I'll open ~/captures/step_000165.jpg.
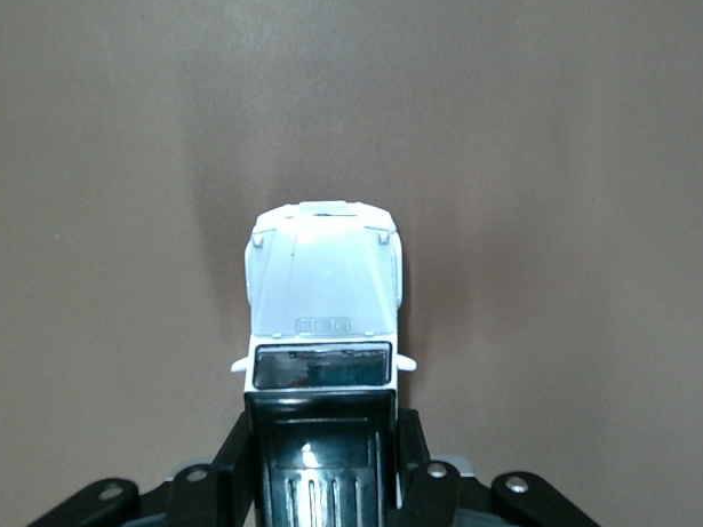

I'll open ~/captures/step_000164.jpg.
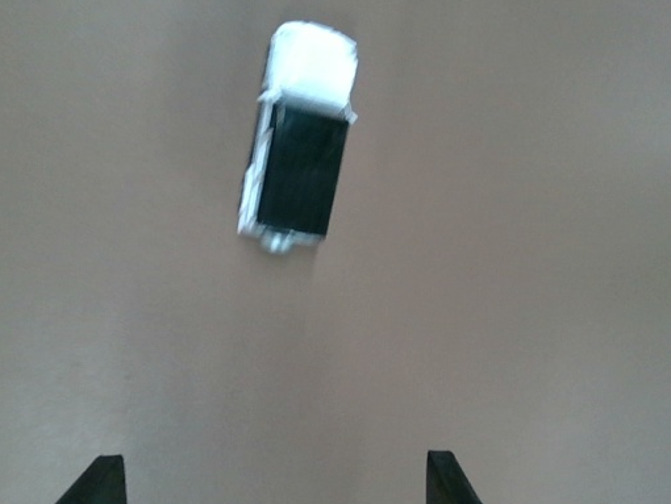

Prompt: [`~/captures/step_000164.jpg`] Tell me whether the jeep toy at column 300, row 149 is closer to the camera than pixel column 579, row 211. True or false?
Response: True.

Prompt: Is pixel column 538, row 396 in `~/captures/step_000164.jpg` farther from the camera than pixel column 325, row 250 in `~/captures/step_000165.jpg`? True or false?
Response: True.

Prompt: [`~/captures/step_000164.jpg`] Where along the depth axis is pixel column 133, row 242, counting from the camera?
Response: Approx. 312 mm.

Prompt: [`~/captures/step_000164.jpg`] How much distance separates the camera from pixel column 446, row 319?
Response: Approx. 386 mm.

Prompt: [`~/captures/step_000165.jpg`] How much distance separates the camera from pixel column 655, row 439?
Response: Approx. 177 mm.

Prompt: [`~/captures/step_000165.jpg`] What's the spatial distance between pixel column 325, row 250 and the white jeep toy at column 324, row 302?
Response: Approx. 16 mm.

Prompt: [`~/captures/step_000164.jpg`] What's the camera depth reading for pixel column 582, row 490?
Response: Approx. 458 mm.

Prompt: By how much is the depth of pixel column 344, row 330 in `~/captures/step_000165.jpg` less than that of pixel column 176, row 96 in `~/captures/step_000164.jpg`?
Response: 167 mm.

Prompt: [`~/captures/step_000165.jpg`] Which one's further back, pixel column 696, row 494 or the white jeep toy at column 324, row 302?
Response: Pixel column 696, row 494.

